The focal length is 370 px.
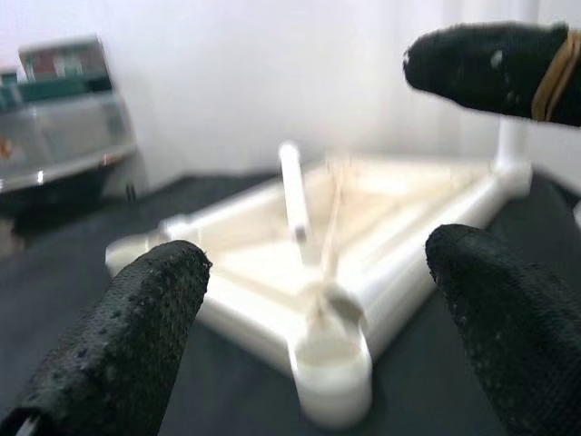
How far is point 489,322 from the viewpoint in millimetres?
74

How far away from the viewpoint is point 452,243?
0.09 meters

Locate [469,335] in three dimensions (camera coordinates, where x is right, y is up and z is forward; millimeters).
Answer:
(40, -27, 81)

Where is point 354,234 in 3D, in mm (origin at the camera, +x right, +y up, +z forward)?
(78, -24, 453)

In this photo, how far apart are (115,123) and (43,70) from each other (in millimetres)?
246

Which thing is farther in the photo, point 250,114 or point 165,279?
point 250,114

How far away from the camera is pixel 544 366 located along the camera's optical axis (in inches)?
2.41

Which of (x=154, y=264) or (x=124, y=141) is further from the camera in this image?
(x=124, y=141)

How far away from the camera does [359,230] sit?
46.2 cm

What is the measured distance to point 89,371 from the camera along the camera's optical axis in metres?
0.06

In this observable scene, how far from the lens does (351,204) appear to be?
1.743 ft

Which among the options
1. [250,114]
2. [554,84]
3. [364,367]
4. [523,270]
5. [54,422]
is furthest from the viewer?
[250,114]

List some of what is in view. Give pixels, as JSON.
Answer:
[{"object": "corner socket", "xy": [331, 368]}]

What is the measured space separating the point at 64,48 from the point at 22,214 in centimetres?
41.7

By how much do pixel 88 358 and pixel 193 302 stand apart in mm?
37

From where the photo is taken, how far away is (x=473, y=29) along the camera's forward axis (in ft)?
0.36

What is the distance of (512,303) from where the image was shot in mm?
68
